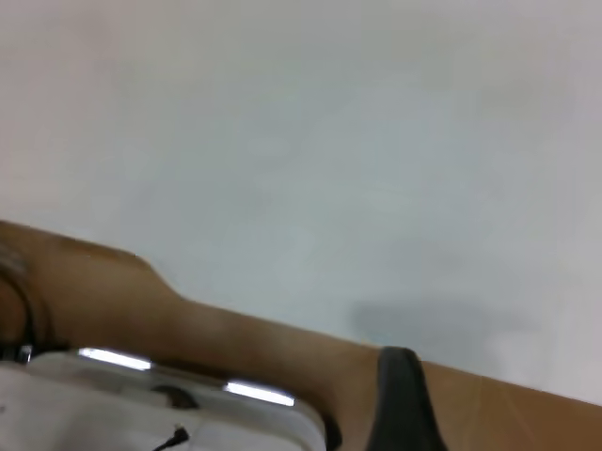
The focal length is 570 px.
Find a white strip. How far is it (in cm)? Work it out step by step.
Position in the image: (105, 356)
Endpoints: (79, 350), (151, 367)
Span in the image = √((151 − 79)² + (367 − 350)²) = 74 px
True span ≈ 5.7 cm
Depth = focal length × true span ÷ span in the image = 570 × 5.7 ÷ 74 = 43.9 cm
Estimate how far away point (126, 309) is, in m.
0.442
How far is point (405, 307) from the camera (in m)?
0.431
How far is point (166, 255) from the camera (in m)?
0.444
